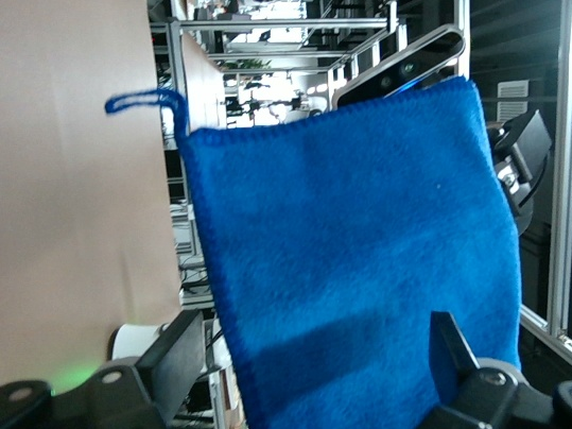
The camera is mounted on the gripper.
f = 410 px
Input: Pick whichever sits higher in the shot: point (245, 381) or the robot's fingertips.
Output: The robot's fingertips
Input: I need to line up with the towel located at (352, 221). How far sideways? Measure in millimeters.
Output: 14 mm right
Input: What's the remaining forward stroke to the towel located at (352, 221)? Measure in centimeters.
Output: About 1.1 cm
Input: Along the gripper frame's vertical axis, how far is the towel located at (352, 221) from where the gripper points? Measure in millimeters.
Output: 46 mm up
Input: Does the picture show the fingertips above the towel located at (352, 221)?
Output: No
